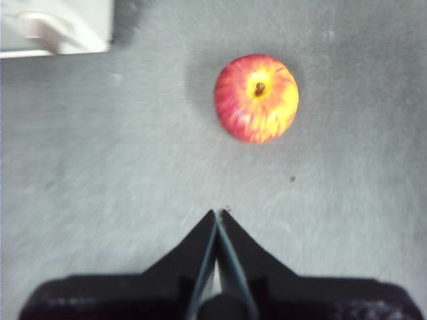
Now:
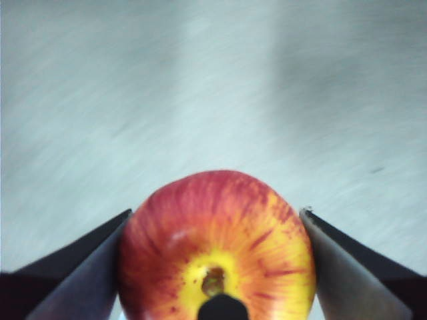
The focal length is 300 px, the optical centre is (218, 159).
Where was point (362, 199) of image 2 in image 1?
[283, 208]
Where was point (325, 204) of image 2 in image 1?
[251, 221]
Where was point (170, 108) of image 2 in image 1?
[91, 157]
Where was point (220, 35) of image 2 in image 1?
[128, 87]
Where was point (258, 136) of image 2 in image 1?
[177, 168]
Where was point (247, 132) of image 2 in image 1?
[166, 166]
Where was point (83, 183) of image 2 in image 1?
[12, 247]
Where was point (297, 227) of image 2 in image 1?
moved
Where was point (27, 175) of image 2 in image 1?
out of view
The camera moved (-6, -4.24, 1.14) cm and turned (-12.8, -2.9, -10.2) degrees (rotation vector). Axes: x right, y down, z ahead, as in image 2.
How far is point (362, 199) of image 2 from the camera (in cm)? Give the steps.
Same point in image 1: (283, 208)
Lens distortion: small
Without the rotation = (283, 208) rotated by (12.8, 2.9, 10.2) degrees = (294, 153)
Disparity in x = 294 − 362 = -68 px
Pixels from centre = 294 − 218 = 76 px
Depth = (focal length × move right − pixels from centre × move ahead) / disparity = (300 × (-6) − 76 × 1.14) / (-68) = (-1800 − 86.64) / (-68) = -1886.64 / (-68) = 27.7 cm
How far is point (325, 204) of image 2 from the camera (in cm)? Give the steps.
Same point in image 1: (251, 221)
Lens distortion: small
Without the rotation = (251, 221) rotated by (12.8, 2.9, 10.2) degrees = (260, 160)
Disparity in x = 260 − 325 = -65 px
Pixels from centre = 260 − 218 = 42 px
Depth = (focal length × move right − pixels from centre × move ahead) / disparity = (300 × (-6) − 42 × 1.14) / (-65) = (-1800 − 47.88) / (-65) = -1847.88 / (-65) = 28.4 cm
